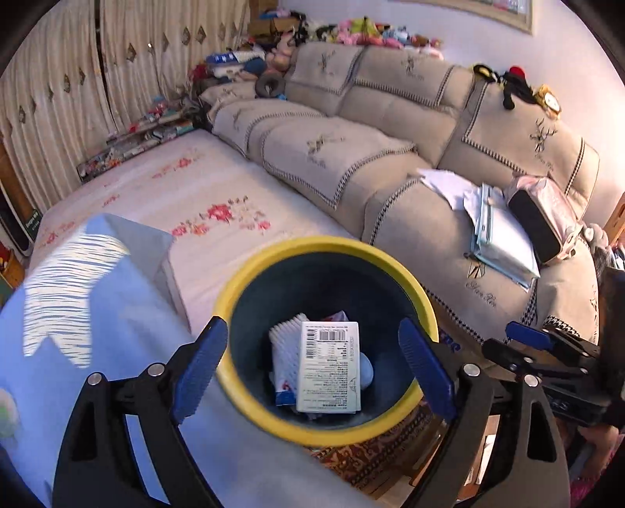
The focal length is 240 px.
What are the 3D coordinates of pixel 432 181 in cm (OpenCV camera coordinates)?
(45.5, -28.4, 79.1)

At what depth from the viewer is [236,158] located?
1425 millimetres

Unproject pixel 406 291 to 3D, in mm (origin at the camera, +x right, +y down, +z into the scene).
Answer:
(114, 41, 272)

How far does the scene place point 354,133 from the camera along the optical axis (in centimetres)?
102.6

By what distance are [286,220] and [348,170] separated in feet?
1.143

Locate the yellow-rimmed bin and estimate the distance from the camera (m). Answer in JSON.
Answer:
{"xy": [424, 308], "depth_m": 0.244}

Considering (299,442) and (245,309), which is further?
(245,309)

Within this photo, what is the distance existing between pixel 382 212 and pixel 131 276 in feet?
2.392

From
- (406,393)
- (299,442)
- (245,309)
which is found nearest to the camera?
(299,442)

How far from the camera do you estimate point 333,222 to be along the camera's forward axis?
1.029 meters

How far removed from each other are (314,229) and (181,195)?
77.6cm

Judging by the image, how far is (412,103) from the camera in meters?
1.005

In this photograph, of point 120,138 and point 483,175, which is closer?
point 483,175

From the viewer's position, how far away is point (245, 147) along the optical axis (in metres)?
1.314

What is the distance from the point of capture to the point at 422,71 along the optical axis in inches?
34.69

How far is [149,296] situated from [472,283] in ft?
2.417

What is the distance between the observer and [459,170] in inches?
37.28

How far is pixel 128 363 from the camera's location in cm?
13.6

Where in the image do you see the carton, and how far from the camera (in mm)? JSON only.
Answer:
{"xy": [327, 367], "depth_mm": 276}
